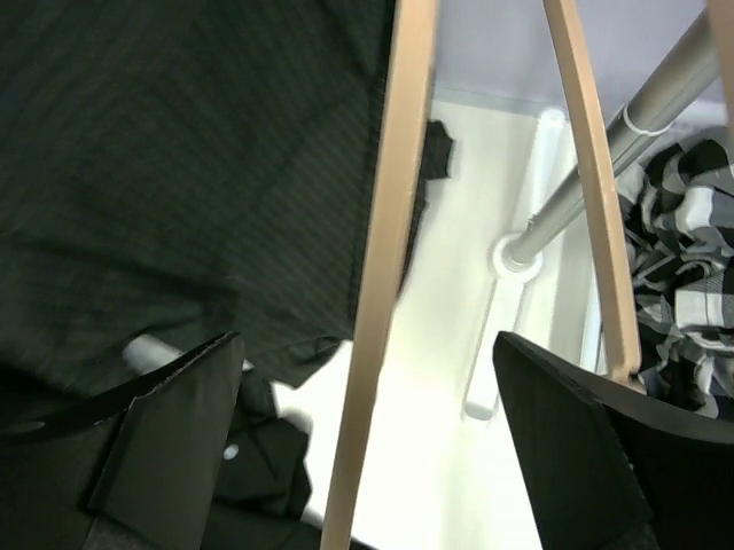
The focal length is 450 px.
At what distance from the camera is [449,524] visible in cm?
46.8

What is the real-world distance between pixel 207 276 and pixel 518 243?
30.3cm

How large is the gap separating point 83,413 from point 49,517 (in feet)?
0.074

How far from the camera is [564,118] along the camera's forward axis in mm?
530

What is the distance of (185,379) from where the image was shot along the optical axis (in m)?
0.103

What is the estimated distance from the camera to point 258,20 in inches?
11.59

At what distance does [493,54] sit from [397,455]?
45.2 centimetres

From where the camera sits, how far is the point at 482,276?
51.5 centimetres

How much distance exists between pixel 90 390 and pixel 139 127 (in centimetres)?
21.2

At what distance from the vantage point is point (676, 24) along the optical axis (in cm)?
40.6

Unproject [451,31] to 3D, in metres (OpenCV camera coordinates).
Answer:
(0.085, -0.265, 0.474)

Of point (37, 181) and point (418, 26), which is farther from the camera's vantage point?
point (37, 181)

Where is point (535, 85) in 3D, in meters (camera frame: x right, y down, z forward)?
(0.193, -0.229, 0.525)

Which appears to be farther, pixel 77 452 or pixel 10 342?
pixel 10 342

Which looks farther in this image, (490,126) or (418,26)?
(490,126)

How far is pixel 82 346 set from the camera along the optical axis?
318 mm

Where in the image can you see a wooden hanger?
[396, 195]

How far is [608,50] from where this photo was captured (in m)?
0.454
